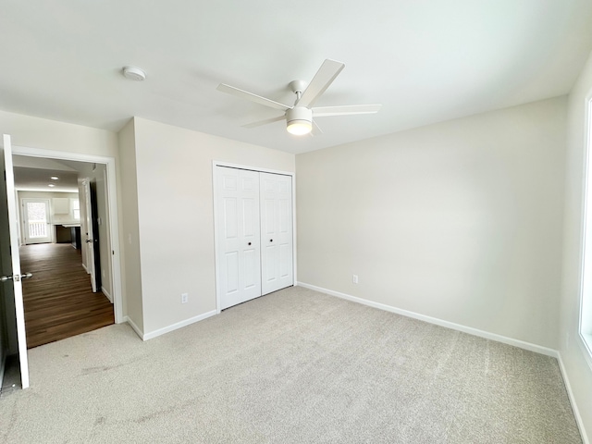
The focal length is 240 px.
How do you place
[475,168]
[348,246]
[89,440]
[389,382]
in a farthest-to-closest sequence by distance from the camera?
[348,246] > [475,168] > [389,382] > [89,440]

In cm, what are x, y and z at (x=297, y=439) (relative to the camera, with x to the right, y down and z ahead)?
(1, 133, 148)

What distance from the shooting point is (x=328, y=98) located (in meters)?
2.13

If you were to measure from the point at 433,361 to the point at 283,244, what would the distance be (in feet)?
8.76

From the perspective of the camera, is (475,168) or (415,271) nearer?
(475,168)

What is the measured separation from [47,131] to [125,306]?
2.12 meters

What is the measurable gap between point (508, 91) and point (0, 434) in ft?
14.6

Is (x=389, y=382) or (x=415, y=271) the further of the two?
(x=415, y=271)

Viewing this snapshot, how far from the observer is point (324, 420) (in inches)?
63.4

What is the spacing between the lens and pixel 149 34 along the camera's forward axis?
1343 millimetres

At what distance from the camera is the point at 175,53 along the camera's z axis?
59.0 inches

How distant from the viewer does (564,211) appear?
6.97 ft

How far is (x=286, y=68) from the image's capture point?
1.68m

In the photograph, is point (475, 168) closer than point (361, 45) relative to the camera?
No

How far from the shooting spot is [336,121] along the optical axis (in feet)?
8.79

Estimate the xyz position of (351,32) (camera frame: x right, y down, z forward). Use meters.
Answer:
(0.31, -1.07, 1.36)

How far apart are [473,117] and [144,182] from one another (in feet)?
11.8

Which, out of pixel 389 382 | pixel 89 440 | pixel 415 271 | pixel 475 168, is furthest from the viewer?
pixel 415 271

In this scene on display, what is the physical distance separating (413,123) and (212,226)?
2.79 m

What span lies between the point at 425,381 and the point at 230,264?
8.56 feet

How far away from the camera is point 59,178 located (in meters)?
6.70

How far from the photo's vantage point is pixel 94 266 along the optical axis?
4.18m

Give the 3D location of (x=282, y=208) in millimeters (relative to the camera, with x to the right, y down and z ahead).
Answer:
(-234, -234, 4207)
